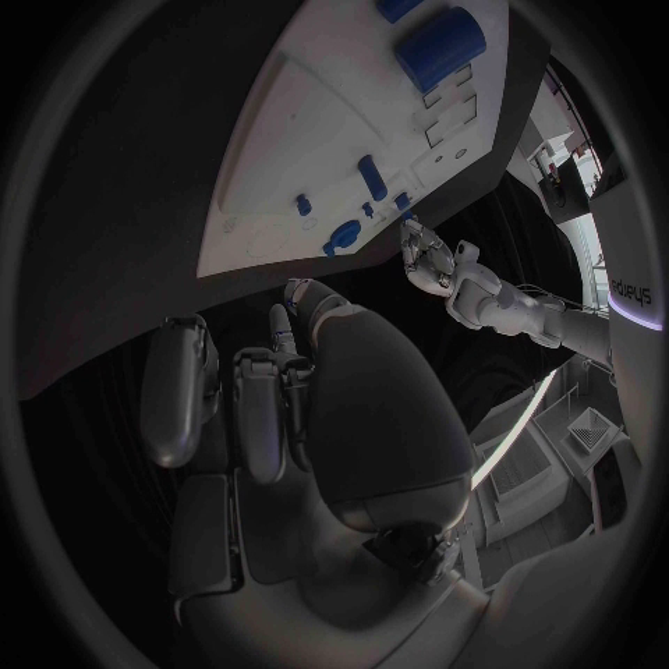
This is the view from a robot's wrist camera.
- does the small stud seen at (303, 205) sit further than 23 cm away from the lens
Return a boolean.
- false
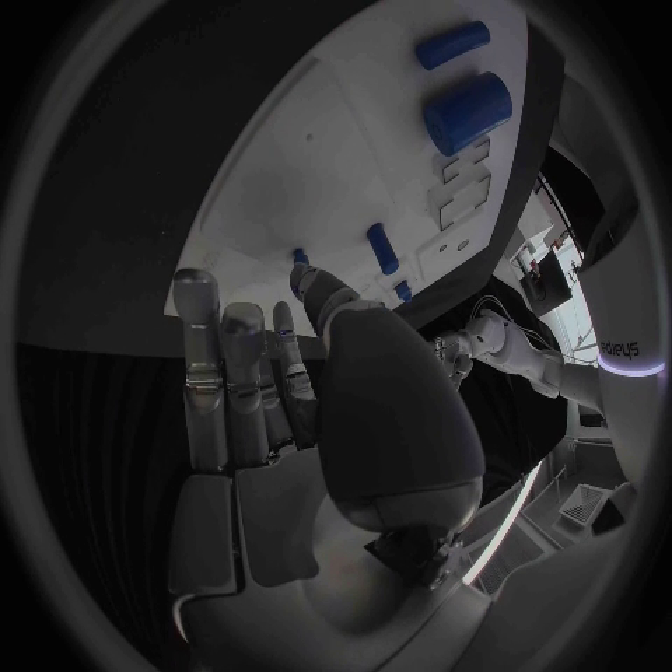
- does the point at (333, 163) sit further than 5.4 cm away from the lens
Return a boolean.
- true
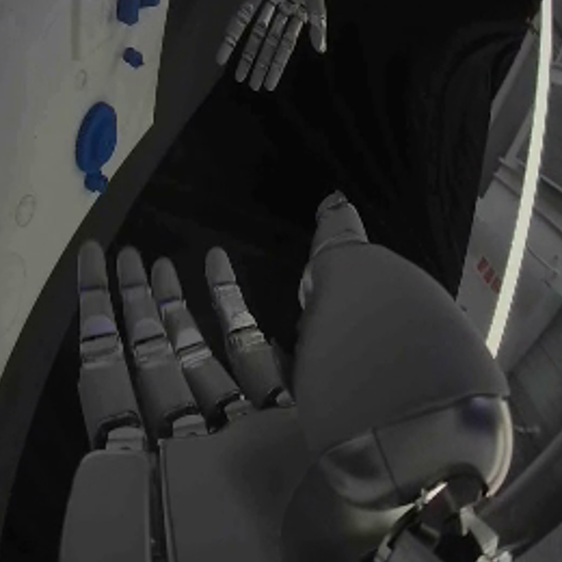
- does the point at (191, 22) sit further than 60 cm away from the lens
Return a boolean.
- false
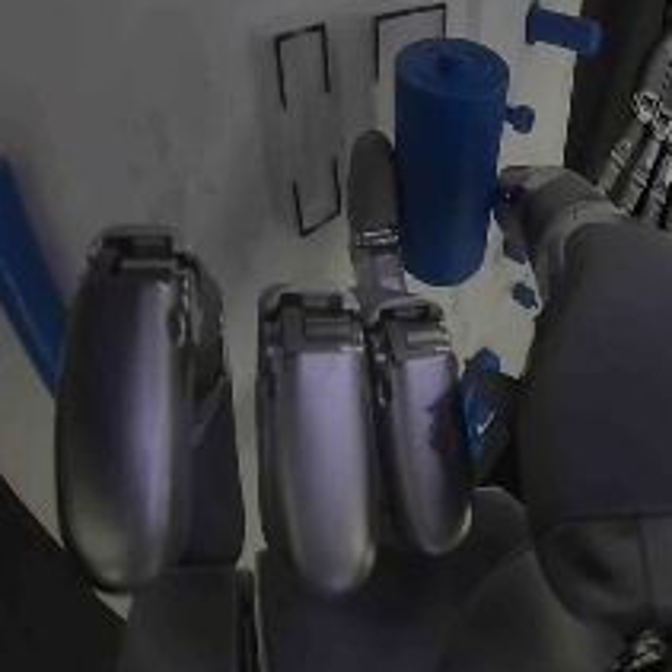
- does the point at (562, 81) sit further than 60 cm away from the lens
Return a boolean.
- false
